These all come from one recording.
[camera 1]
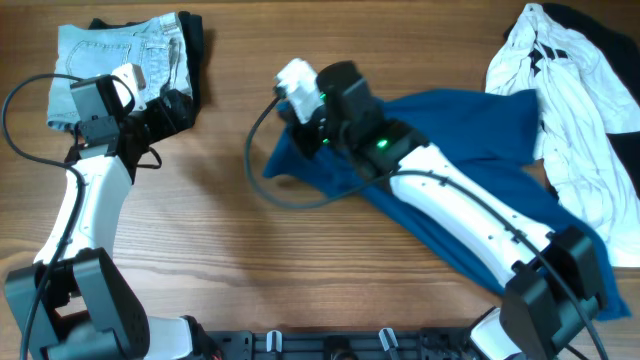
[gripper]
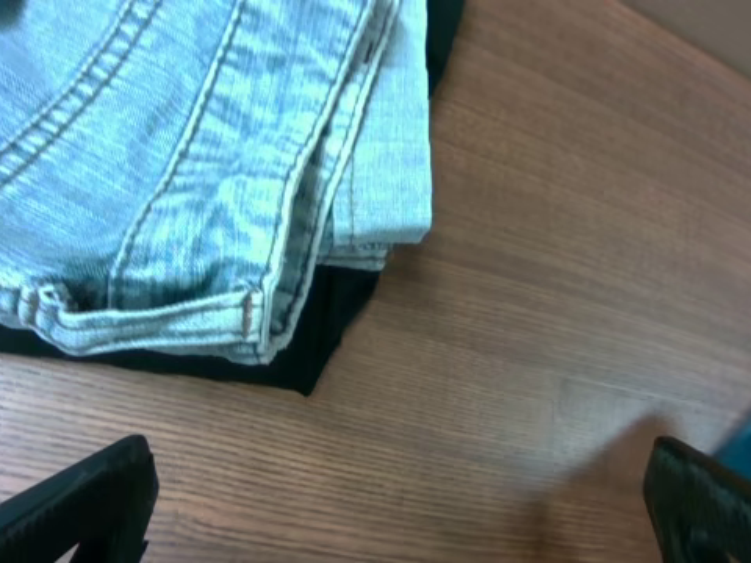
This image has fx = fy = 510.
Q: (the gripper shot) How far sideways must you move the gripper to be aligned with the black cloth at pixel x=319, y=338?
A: Taken left-right from the claw, the black cloth at pixel x=319, y=338 is located 1.3 inches left.
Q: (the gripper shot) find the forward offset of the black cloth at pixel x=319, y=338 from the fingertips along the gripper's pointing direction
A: Projected onto the approach axis, the distance from the fingertips to the black cloth at pixel x=319, y=338 comes to 3.9 inches.
